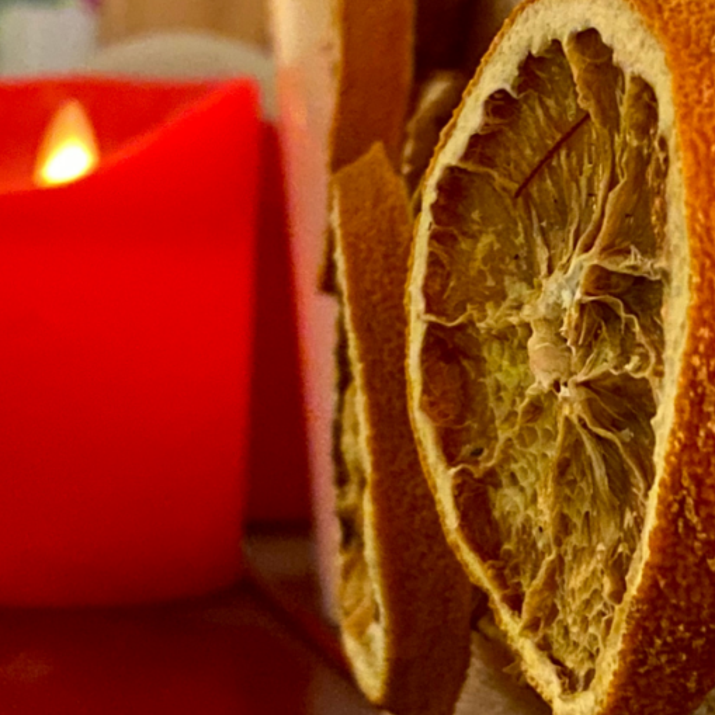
[INFO] nearer of the red pillar candle at [55, 344] and the spot at pixel [514, 410]: the spot at pixel [514, 410]
[INFO] closest to lens, the spot at pixel [10, 155] or the spot at pixel [555, 644]: the spot at pixel [555, 644]
[INFO] dist the spot at pixel [555, 644] to the spot at pixel [10, 155]: 8.2 inches
[INFO] the spot at pixel [648, 651] depth estimate: 9.7 inches
[INFO] point-to-point distance the spot at pixel [648, 651]–the red pillar candle at [55, 344]: 6.5 inches
